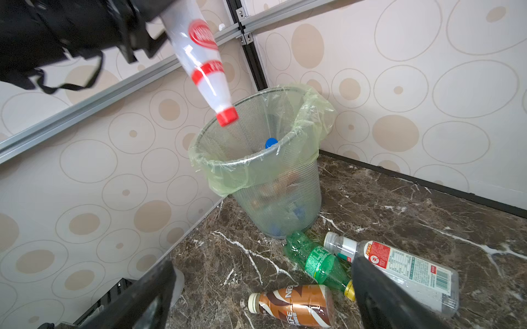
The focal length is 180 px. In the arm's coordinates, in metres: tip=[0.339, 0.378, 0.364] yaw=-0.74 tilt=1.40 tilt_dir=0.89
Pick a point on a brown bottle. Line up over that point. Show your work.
Brown bottle: pixel (293, 305)
Where the gripper would land: below the image
Offset right in the image: about -0.044 m
Offset up in the image: about 0.073 m
Image right, in the arm's axes = (cos(yaw), sin(yaw)) = (cos(-0.74), sin(-0.74)) = (0.738, -0.674)
Image up, in the arm's axes = (-sin(yaw), cos(yaw)) = (0.674, 0.738)
Move = offset right * image right + offset up * image up = -0.044 * (0.738, -0.674) + 0.073 * (0.674, 0.738) = (0.017, 0.084) m
Target = tip + move = (0.339, 0.378) + (0.017, 0.084) = (0.356, 0.462) m
Length of the move = sqrt(0.017^2 + 0.084^2) = 0.086 m
Lined up before the move (within 0.02 m)? 0.086 >= 0.02, so no
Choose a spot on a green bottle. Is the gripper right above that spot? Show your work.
Green bottle: pixel (316, 263)
Where the gripper would land: below the image
Offset right in the image: about 0.010 m
Offset up in the image: about 0.133 m
Image right, in the arm's axes = (cos(yaw), sin(yaw)) = (cos(-0.74), sin(-0.74)) = (0.738, -0.674)
Image up, in the arm's axes = (-sin(yaw), cos(yaw)) = (0.674, 0.738)
Move = offset right * image right + offset up * image up = 0.010 * (0.738, -0.674) + 0.133 * (0.674, 0.738) = (0.097, 0.091) m
Target = tip + move = (0.339, 0.378) + (0.097, 0.091) = (0.436, 0.469) m
Length of the move = sqrt(0.097^2 + 0.091^2) = 0.133 m
Lined up (within 0.02 m)? 0.133 >= 0.02, so no
